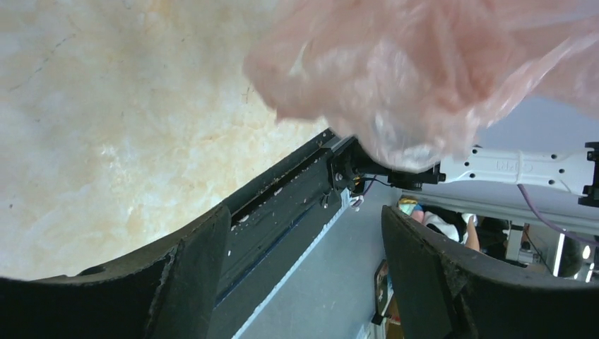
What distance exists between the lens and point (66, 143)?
19.0cm

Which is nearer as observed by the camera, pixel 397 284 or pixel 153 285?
pixel 153 285

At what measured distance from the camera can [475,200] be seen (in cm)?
75.3

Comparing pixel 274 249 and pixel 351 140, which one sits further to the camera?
pixel 351 140

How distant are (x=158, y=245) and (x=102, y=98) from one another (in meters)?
0.16

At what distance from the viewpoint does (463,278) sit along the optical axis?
7.2 centimetres

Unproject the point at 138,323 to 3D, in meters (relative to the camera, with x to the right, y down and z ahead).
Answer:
(-0.038, 0.035, 0.069)

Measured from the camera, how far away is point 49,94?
0.590 feet

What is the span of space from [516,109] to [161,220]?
737mm

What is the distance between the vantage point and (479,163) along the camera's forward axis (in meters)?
0.44

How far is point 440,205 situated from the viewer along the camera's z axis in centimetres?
80.8

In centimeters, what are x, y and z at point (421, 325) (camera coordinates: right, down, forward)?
(3.6, 4.8, 9.4)

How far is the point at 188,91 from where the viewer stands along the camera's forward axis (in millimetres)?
261

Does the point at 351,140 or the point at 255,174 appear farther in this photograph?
the point at 351,140

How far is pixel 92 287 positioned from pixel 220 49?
10.61 inches

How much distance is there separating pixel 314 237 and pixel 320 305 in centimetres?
13.6

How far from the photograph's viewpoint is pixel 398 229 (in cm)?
12.0

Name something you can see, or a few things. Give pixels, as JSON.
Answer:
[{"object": "bag", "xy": [424, 70]}]
